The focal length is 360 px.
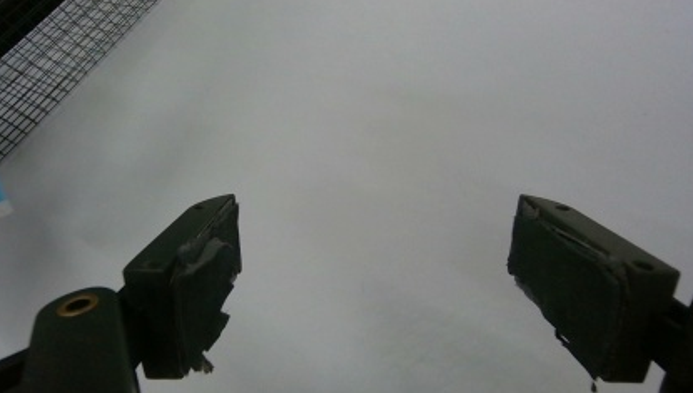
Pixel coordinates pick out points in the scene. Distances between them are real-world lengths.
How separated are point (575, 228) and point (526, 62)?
17.8cm

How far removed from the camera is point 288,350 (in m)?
0.178

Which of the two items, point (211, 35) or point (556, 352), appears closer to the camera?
point (556, 352)

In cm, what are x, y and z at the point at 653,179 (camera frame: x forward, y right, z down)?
(16.9, 14.4, -0.8)

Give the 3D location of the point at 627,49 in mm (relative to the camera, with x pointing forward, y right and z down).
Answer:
(205, 159, -83)

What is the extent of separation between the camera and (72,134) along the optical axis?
308mm

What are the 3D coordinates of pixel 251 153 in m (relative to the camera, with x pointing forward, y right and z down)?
(0.244, -0.064, -0.029)

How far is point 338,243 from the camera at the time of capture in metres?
0.197

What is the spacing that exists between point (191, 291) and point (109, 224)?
22.4 centimetres

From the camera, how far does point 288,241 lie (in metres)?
0.205

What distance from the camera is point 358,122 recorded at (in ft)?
0.759

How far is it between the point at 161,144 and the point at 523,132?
0.248 m

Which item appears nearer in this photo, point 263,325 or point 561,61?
point 263,325

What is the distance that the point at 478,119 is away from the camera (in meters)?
0.209

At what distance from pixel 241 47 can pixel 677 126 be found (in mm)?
292

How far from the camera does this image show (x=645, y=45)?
0.203 meters

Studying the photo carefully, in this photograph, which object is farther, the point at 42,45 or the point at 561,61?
the point at 42,45

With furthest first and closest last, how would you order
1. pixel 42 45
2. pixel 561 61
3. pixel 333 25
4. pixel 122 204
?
pixel 42 45 → pixel 333 25 → pixel 122 204 → pixel 561 61

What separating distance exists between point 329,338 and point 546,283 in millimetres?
118

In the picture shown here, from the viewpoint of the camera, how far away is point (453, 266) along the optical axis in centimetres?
17.5

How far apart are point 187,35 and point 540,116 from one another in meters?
0.303

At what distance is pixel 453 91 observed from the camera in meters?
0.224

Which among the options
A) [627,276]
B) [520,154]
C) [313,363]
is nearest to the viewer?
[627,276]
